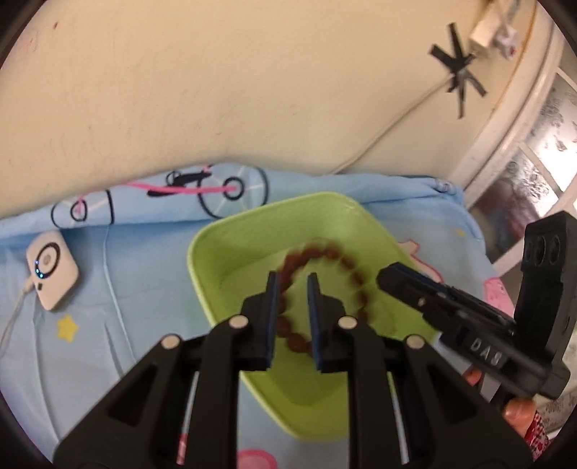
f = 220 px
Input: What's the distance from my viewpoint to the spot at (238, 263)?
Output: 7.7 in
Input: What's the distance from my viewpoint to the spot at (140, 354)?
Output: 4.8 in
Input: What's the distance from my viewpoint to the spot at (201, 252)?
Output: 6.2 in
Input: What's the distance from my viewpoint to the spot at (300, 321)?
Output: 6.9 in
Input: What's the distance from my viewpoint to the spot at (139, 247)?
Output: 6.8 in
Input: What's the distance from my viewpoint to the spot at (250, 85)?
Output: 6.3 in
